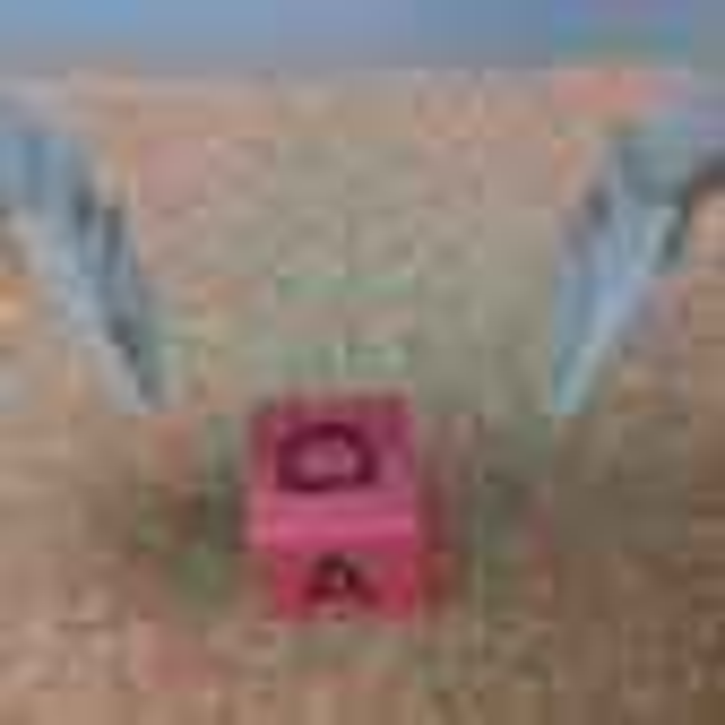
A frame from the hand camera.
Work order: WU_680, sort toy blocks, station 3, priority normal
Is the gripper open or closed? The gripper is open.
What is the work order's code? The work order's code is WU_680.
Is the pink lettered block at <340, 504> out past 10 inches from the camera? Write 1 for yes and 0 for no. 0
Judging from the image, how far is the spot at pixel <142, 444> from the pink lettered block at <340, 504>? roughly 3.0 inches
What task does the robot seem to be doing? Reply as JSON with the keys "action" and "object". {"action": "pick up", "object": "lettered cube"}
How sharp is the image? Blurry and low resolution
